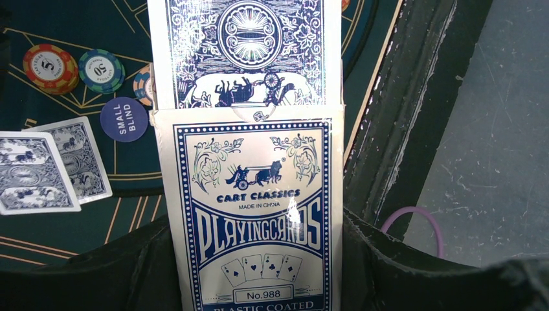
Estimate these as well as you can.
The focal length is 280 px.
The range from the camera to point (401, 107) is 0.351 m.
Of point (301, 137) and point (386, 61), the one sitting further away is point (386, 61).
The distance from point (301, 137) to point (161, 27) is 0.057 m.
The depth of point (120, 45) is 0.286 m.
